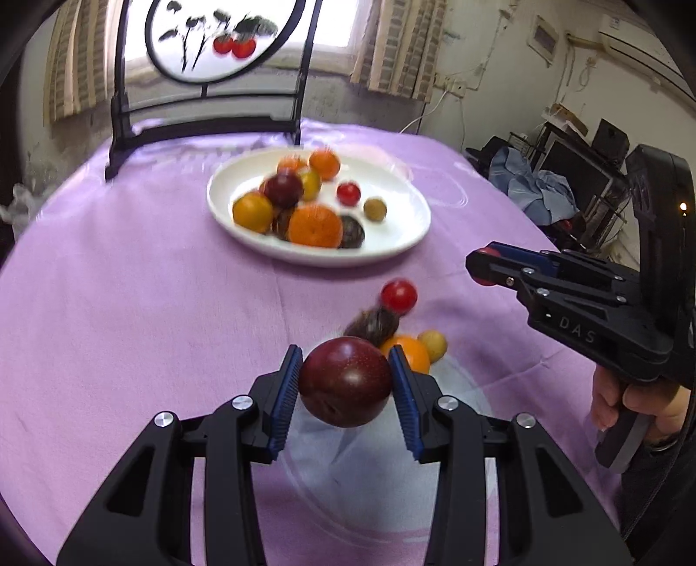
<question>Grasp planning: width of the dark red plum, in centimetres? A rough figure will do.</question>
<answer>A gripper closing on the dark red plum needs an opening of about 4 centimeters.</answer>
<question>depth from camera for the dark red plum
(in centimetres) A rough figure will do.</question>
<answer>The camera is separated from the dark red plum by 10 centimeters.</answer>
